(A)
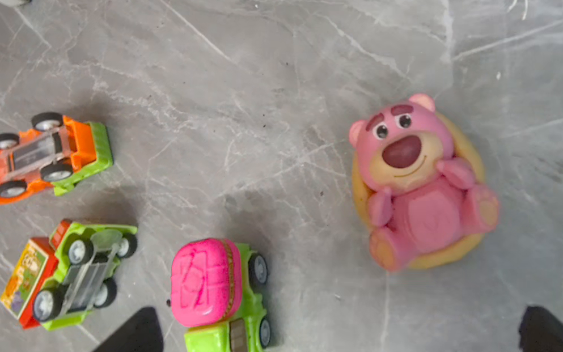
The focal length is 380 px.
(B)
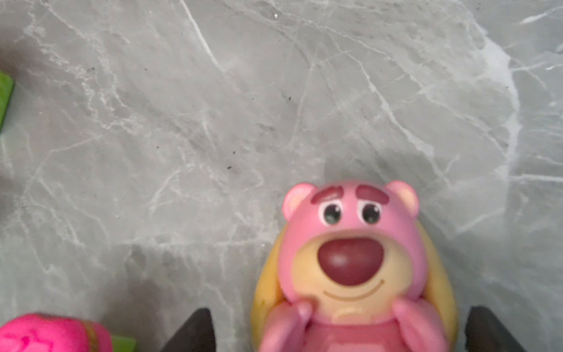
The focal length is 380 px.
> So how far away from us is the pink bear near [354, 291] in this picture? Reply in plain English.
8.6 centimeters from the camera.
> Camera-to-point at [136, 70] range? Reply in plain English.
Around 15.8 centimeters.
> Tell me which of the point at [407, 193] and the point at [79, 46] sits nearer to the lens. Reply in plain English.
The nearer one is the point at [407, 193].
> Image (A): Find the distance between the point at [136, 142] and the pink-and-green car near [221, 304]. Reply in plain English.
It's about 10.4 centimeters.
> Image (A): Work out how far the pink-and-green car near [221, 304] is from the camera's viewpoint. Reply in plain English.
That's 16.2 centimeters.
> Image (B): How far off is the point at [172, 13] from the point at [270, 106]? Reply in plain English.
approx 6.2 centimeters
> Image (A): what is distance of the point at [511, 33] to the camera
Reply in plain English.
Its depth is about 15.0 centimeters.
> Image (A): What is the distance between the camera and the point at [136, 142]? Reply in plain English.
The point at [136, 142] sits about 22.3 centimeters away.
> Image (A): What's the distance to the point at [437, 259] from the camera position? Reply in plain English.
Depth: 14.5 centimeters.
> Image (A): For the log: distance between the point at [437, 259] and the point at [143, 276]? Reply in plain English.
Just about 14.5 centimeters.
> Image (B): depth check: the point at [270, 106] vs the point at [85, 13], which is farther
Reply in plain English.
The farther one is the point at [85, 13].
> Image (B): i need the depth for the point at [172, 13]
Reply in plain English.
Close to 16.4 centimeters.
